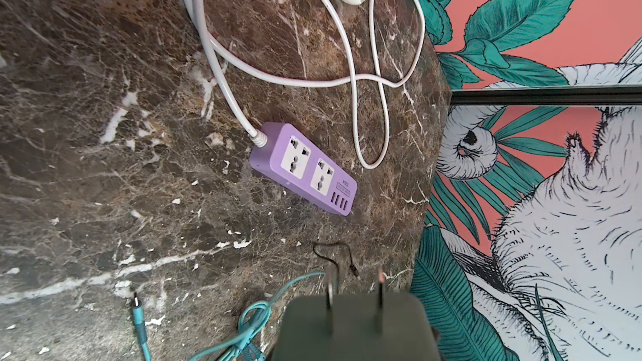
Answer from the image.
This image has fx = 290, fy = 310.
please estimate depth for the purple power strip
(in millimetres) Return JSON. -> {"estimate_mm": 311}
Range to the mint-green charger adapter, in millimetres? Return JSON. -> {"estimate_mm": 67}
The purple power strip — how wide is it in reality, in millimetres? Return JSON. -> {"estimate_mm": 53}
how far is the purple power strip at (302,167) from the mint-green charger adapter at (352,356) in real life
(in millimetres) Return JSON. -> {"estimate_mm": 257}
